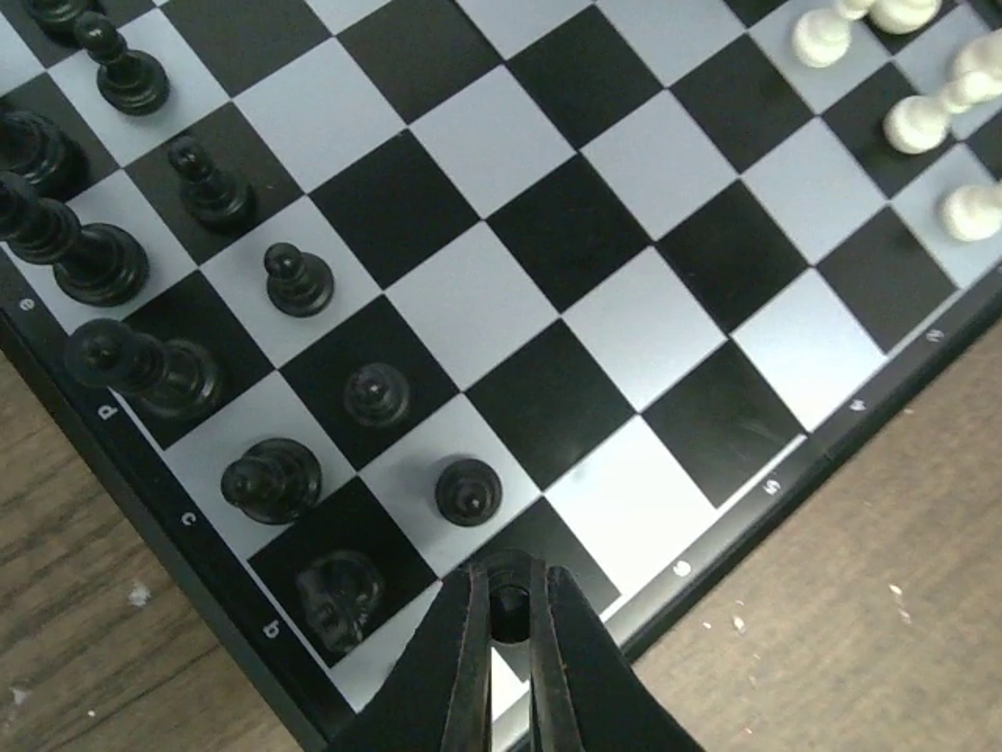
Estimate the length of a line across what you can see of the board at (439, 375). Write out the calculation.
Actual span ≈ 23.0 cm
Opposite edges: (24, 375), (933, 375)
Span in the image = 933 - 24 = 909 px
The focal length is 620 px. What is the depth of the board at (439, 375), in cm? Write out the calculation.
Distance = focal length * actual span / span in the image = 620 * 23.0 / 909 = 15.7 cm
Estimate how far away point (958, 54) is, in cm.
17.7
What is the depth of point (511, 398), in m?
0.151
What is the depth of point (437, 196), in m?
0.156
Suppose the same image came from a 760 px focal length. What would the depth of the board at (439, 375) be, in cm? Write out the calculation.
Distance = focal length * actual span / span in the image = 760 * 23.0 / 909 = 19.2 cm
